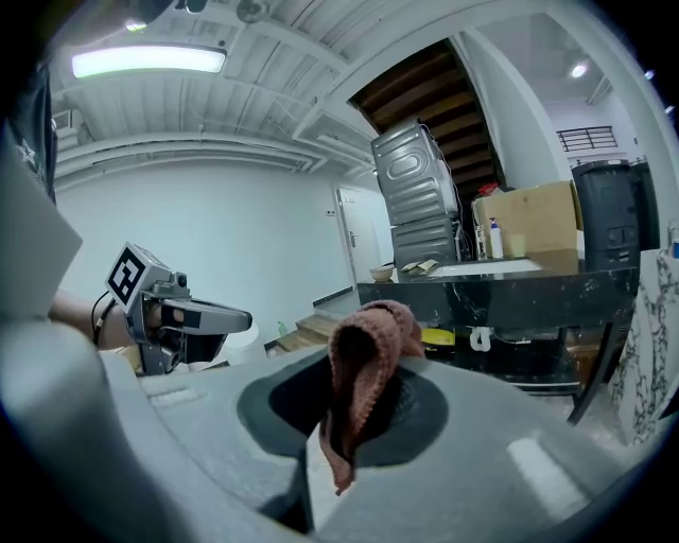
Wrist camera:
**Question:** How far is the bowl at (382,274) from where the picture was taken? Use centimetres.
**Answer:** 66.8 centimetres.

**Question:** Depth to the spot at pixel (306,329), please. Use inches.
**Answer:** 78.5 inches.

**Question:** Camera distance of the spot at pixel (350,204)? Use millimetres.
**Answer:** 3145 millimetres.

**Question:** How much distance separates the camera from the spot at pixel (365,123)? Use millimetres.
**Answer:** 1719 millimetres.

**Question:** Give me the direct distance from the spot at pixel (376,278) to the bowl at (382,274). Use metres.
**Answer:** 0.039 metres.

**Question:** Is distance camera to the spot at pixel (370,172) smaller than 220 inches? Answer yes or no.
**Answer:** Yes.

